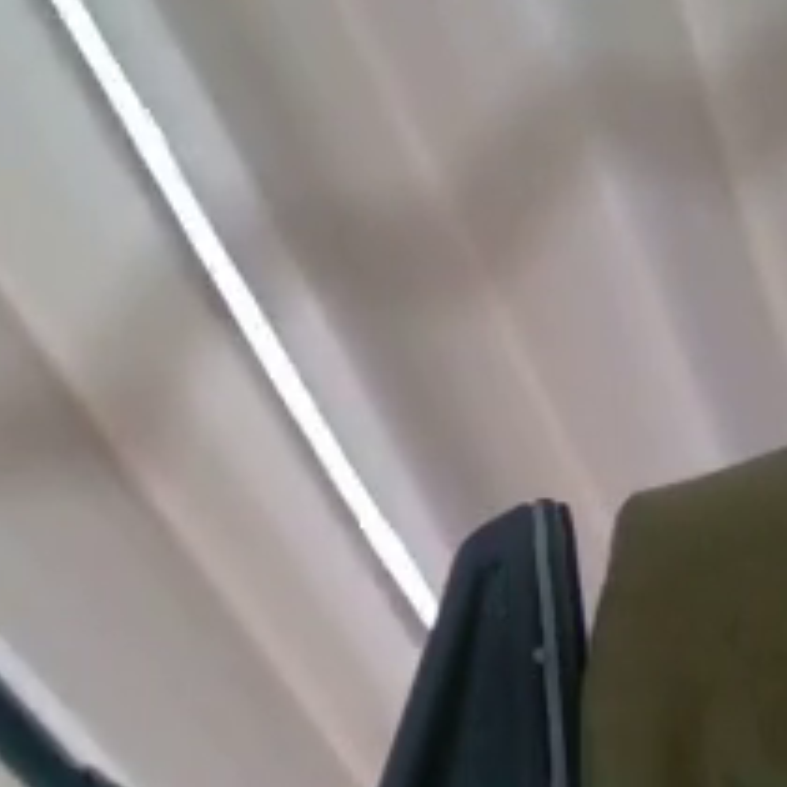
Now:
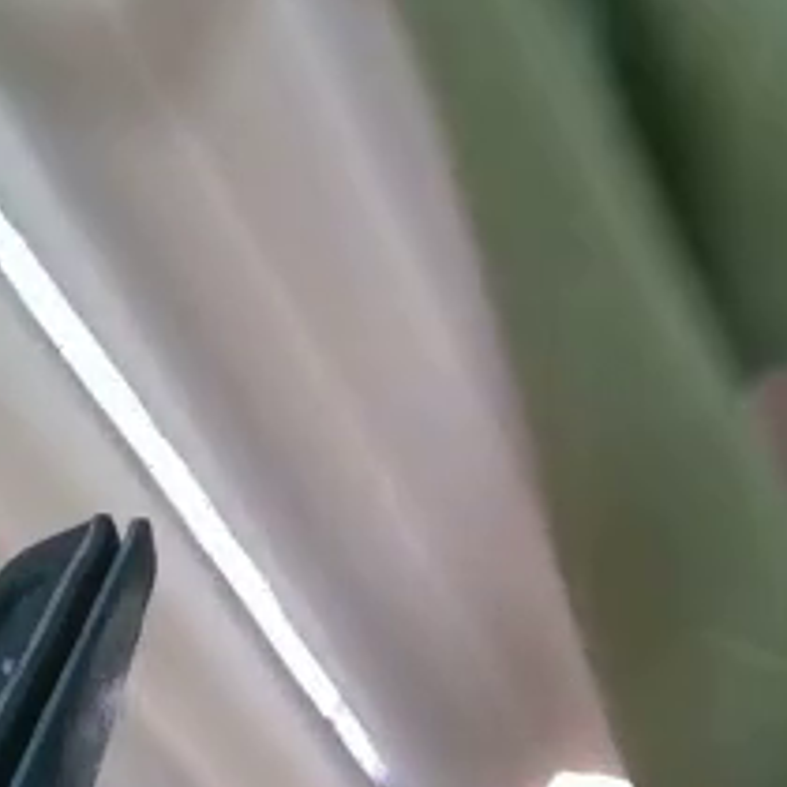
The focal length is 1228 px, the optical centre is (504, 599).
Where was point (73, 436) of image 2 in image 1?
[355, 591]
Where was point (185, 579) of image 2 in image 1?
hidden
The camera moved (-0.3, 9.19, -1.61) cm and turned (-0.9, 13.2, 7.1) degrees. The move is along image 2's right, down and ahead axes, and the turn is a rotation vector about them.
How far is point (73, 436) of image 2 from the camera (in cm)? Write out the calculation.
Match in image 1: (355, 591)
Lens distortion: small
Without the rotation = (355, 591) rotated by (0.9, -13.2, -7.1) degrees = (54, 608)
Disparity in y = 608 − 436 = 172 px
Pixels from centre = 608 − 599 = 9 px
Depth = (focal length × move down − pixels from centre × move ahead) / disparity = (1228 × 9.19 − 9 × (-1.61)) / 172 = (11285.32 − (-14.49)) / 172 = 11299.81 / 172 = 65.7 cm
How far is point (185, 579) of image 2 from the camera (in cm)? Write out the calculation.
Match in image 1: hidden, so can't triangulate
Depth ≈ 74.2 cm
